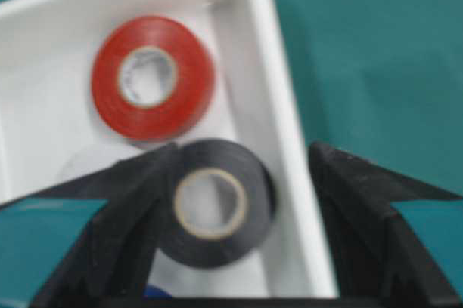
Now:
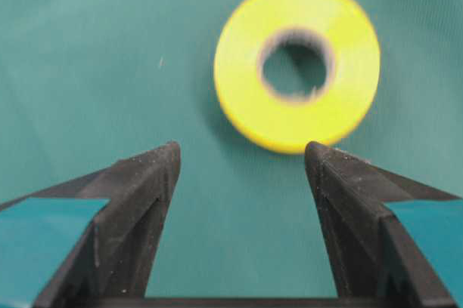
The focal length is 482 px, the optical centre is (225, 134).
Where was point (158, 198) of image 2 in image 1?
on the gripper
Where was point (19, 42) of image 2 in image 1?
out of view
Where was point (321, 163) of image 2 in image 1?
on the gripper
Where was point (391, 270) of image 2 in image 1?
on the gripper
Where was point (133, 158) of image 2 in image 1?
on the gripper
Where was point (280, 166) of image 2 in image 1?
out of view
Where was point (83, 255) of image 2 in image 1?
on the gripper
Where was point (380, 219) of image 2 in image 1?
on the gripper
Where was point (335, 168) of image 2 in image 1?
on the gripper
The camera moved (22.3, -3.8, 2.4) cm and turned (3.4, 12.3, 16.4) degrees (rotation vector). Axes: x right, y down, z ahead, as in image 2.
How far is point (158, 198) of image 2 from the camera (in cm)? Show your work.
Match in image 1: it moves with the camera, so can't triangulate
Depth by eye ≈ 14.6 cm
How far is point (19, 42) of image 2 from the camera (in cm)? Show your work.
Match in image 1: out of view, so can't triangulate
Depth by eye ≈ 24.8 cm
